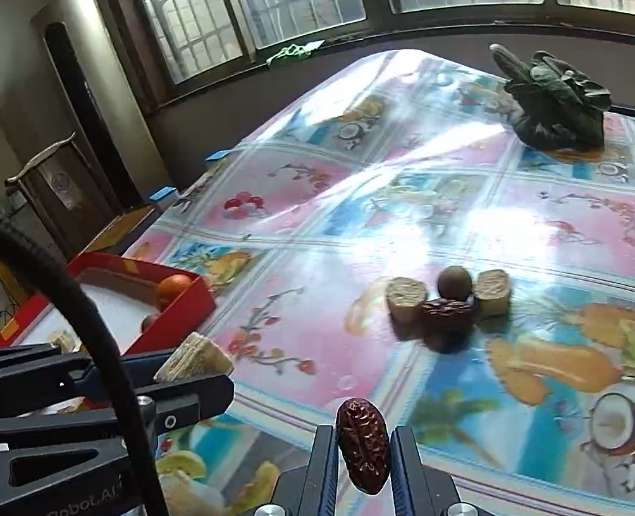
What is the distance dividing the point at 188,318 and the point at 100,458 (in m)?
0.19

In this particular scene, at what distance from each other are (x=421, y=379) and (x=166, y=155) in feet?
7.17

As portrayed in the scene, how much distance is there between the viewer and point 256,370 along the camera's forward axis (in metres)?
0.22

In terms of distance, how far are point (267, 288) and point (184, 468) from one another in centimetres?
14.7

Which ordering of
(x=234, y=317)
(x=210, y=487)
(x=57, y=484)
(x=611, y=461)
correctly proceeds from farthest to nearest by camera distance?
(x=234, y=317) → (x=210, y=487) → (x=611, y=461) → (x=57, y=484)

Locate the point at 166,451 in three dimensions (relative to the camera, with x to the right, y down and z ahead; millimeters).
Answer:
(-90, 105, 191)

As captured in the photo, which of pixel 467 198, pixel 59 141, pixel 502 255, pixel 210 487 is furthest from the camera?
pixel 59 141

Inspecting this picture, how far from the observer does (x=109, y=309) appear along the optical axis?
0.34 m

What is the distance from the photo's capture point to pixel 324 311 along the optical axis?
9.72 inches

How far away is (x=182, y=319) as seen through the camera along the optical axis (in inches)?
10.47

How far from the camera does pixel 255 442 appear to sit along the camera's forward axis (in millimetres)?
179

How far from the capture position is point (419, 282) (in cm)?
22.2

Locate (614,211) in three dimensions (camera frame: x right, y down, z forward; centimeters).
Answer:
(23.2, -5.1, 24.6)

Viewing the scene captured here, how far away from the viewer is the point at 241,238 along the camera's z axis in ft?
1.24

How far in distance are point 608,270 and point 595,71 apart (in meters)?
1.14

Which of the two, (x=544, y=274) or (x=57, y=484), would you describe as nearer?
(x=57, y=484)

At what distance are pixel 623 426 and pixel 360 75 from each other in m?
0.56

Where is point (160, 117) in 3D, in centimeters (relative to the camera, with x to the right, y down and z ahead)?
(-85.3, -80.1, 192.5)

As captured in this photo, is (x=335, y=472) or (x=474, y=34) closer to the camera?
(x=335, y=472)

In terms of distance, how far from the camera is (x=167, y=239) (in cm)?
41.9

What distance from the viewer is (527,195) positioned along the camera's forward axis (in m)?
0.29

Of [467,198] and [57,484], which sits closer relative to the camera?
[57,484]

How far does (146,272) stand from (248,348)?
15.9 centimetres
